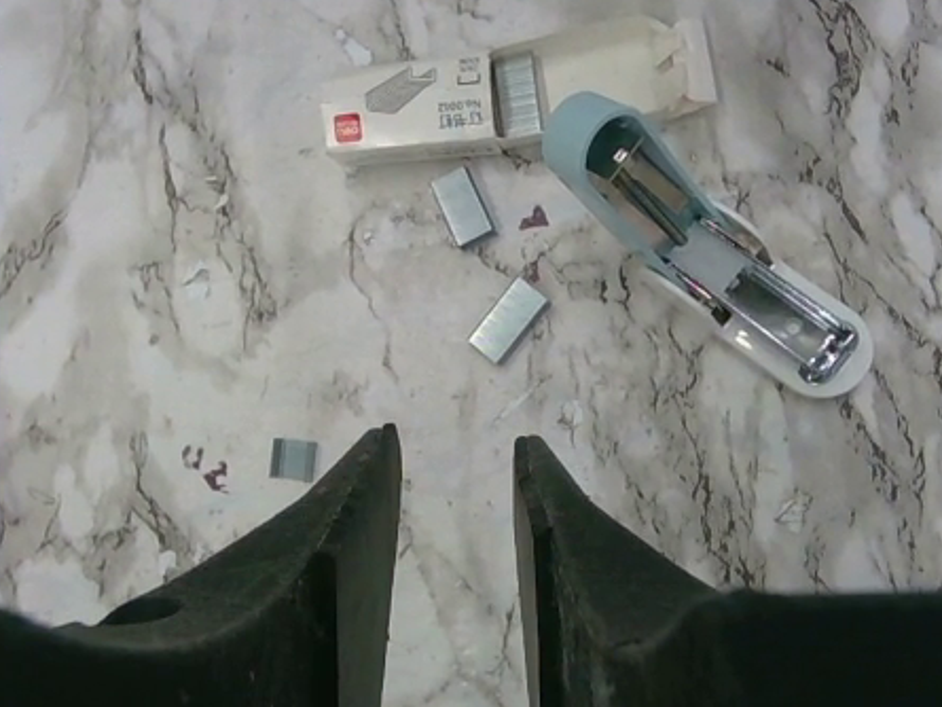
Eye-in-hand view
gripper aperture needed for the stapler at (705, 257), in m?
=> 0.028 metres
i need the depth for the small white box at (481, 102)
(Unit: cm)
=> 25.0 centimetres
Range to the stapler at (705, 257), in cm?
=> 22.9 centimetres
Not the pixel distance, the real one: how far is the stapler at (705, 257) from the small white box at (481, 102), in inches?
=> 3.2 inches
